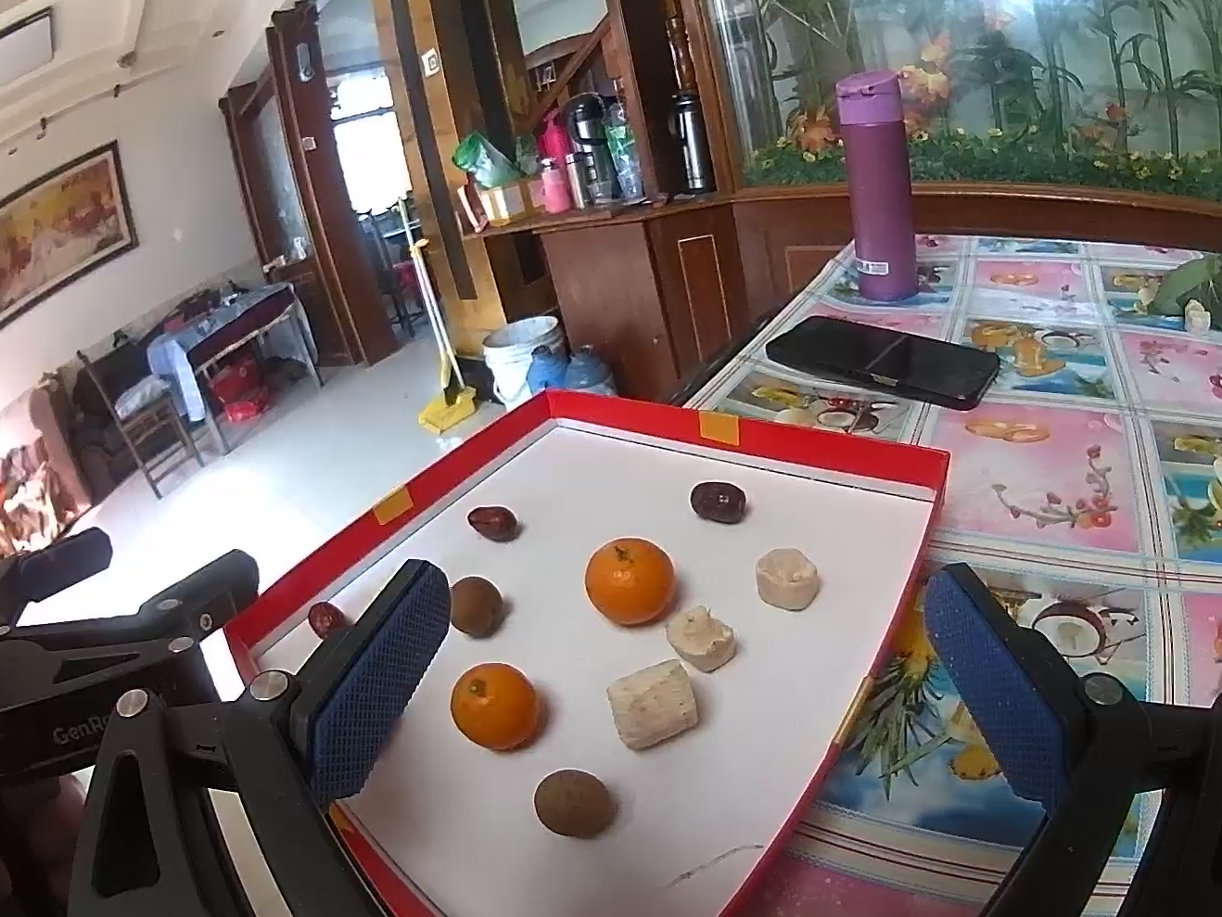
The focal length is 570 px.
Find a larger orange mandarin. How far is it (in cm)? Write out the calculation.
Pixel: (628, 580)
Edges: (584, 583), (679, 583)
Apparent size = 679 - 584 = 95 px
True size: about 3.6 cm
Distance = focal length * true size / apparent size = 570 * 3.6 / 95 = 21.6 cm
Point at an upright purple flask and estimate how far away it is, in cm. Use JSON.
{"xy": [876, 188], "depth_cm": 48.7}
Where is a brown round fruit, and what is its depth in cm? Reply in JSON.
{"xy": [475, 605], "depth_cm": 21.5}
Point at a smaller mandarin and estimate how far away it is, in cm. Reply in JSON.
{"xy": [492, 704], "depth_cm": 16.1}
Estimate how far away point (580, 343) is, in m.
1.850
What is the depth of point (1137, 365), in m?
0.330
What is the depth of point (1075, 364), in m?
0.351
